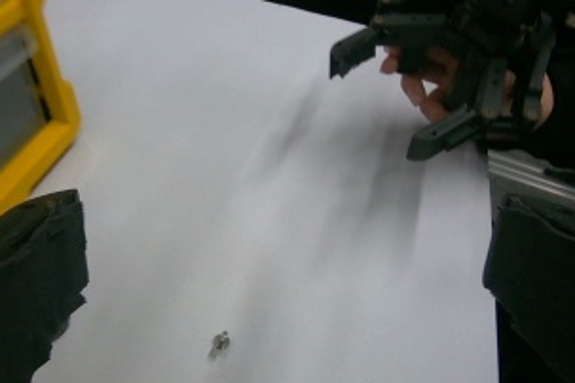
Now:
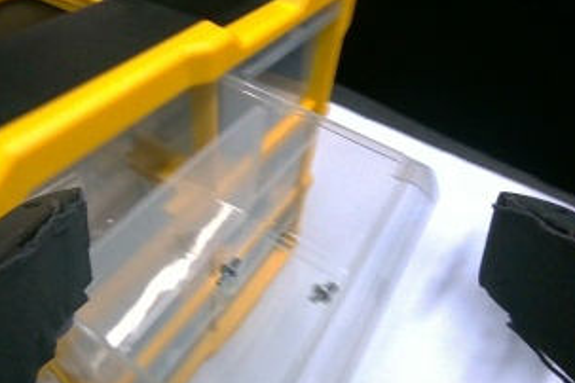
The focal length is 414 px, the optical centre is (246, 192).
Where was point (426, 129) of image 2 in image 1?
hidden
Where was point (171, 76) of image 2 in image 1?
out of view
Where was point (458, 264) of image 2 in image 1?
[302, 116]
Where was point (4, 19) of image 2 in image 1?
out of view
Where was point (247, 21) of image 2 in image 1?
out of view
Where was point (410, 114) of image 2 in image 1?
hidden
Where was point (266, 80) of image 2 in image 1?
out of view
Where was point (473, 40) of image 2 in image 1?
out of view
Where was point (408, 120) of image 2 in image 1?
hidden
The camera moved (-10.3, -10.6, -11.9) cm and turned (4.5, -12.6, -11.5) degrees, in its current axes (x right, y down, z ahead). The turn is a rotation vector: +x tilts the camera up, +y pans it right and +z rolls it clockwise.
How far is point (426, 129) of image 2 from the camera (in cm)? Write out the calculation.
Same point in image 1: hidden, so can't triangulate
Estimated depth ≈ 146.4 cm
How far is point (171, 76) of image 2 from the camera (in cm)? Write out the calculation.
Same point in image 1: out of view, so can't triangulate
Estimated depth ≈ 15.9 cm
